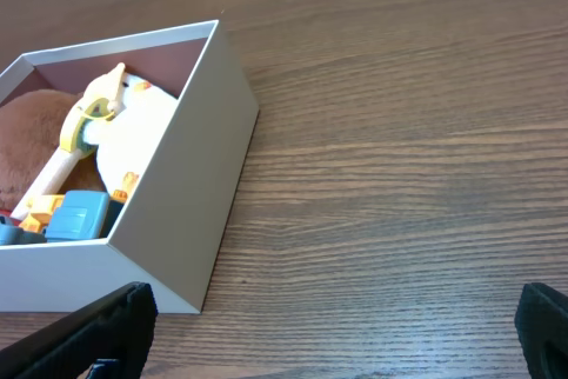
> Say how far the tool tip is from the brown plush. Report lengths in inches. No need to be exact.
11 inches from the fingertips.
> To center the gripper on the white strip at pixel 196,31, go left or right?
For the white strip at pixel 196,31, it's left.
> What is the remaining forward travel for the fingers to reach the white strip at pixel 196,31? Report lengths in inches. No need to be exact.
That'd be 10 inches.
> Tell me whether the hand should shift up or down, as the wrist camera sees it, to point at the white strip at pixel 196,31.
The gripper should go up.
